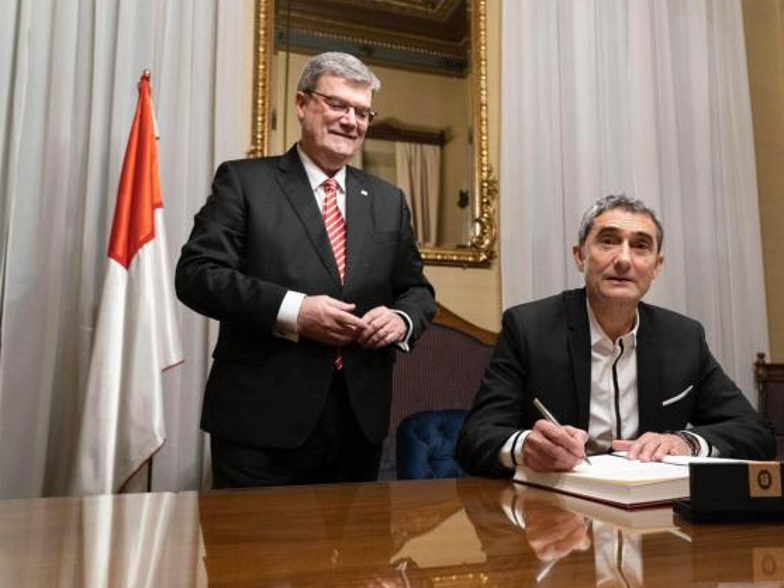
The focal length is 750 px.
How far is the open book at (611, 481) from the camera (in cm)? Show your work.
Edges: (513, 474), (689, 486)
Real span: about 28.3 cm
Span in pixels = sqrt((689 - 513)^2 + (486 - 474)^2) = 176 px
Depth = focal length * real span / span in pixels = 750 * 28.3 / 176 = 120.6 cm
